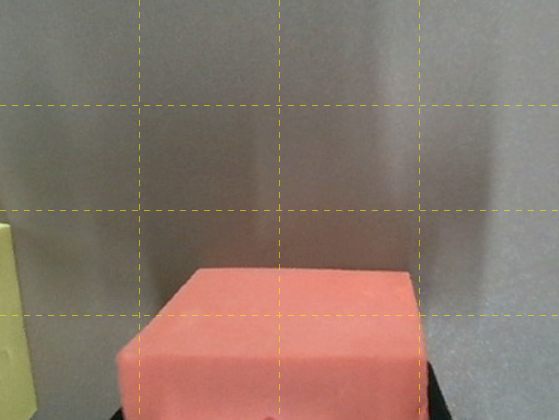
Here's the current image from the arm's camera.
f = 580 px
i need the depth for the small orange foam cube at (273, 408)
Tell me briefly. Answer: Maybe 0.114m.
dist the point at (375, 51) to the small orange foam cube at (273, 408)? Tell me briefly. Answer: roughly 0.094m
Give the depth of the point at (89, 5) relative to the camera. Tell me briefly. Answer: Approximately 0.161m.
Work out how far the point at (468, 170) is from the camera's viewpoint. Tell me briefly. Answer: Roughly 0.157m from the viewpoint.
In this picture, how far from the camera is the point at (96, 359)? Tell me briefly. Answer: Depth: 0.186m.
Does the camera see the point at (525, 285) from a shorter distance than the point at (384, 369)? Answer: No.
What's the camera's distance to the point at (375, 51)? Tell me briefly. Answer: Roughly 0.153m from the viewpoint.
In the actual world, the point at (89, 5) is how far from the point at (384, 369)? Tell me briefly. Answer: Just about 0.123m.
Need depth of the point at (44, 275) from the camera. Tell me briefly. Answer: Approximately 0.182m.
